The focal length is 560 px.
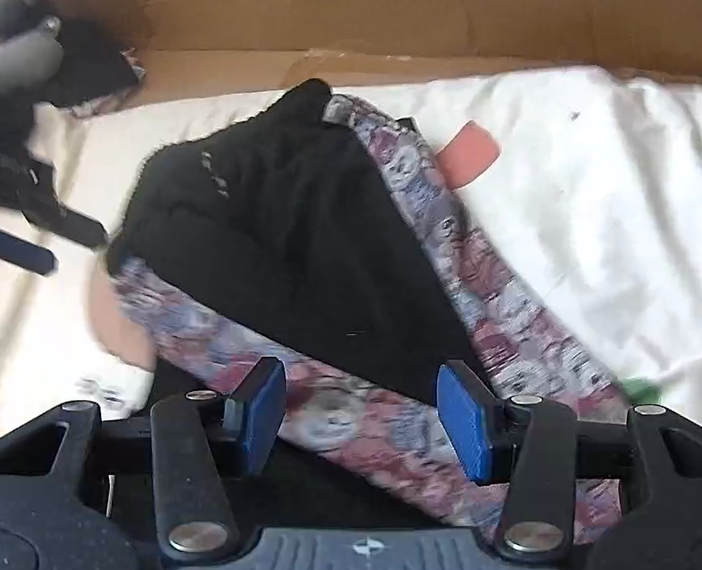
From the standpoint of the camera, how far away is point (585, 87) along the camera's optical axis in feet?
1.255

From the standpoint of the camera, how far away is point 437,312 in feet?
1.114

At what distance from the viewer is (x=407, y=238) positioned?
0.375m

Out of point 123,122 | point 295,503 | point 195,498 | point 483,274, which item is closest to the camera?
point 195,498

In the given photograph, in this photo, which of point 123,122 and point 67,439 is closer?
point 67,439

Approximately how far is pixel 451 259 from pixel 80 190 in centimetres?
43.2

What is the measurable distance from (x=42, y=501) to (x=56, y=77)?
804 mm

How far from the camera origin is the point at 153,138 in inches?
22.77

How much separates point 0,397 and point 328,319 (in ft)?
1.085

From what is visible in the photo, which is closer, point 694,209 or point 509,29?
point 694,209

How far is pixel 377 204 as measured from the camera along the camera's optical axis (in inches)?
15.63

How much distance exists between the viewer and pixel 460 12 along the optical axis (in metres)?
0.465

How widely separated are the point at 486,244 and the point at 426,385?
0.103 metres

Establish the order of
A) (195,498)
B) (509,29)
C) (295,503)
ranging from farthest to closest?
(509,29) > (295,503) > (195,498)

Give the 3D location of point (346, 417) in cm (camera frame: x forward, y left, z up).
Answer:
(28.9, 0.3, -6.9)

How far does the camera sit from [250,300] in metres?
0.375

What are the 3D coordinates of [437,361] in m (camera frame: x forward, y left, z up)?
(0.319, -0.049, -0.044)

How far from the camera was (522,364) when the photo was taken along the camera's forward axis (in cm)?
30.9

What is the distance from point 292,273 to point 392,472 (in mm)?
167

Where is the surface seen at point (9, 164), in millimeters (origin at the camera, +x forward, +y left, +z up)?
(247, 174, 57)

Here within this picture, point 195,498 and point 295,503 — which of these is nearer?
point 195,498

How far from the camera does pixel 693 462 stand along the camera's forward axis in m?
0.072

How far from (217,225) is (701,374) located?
12.99 inches
